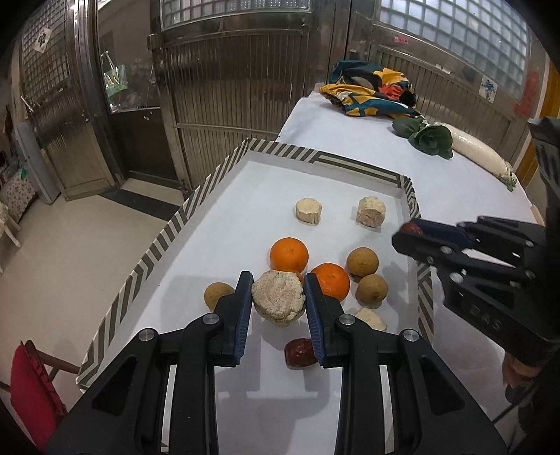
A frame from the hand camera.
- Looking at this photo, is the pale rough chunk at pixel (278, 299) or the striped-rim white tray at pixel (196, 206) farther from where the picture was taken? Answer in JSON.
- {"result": "striped-rim white tray"}
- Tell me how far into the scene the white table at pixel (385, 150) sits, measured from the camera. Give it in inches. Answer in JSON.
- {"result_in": 13.9}
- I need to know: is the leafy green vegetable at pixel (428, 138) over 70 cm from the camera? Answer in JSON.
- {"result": false}
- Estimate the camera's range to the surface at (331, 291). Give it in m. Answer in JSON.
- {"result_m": 0.147}
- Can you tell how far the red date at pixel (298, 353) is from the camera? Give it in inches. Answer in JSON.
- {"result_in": 4.9}
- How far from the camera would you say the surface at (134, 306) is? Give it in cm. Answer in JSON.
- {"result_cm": 13.7}
